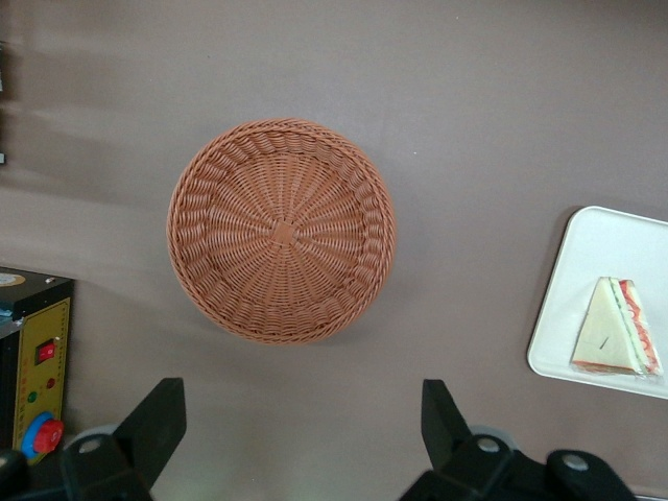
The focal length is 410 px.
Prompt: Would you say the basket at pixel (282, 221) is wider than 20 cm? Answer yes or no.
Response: yes

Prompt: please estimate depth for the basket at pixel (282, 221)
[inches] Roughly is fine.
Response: 22 in

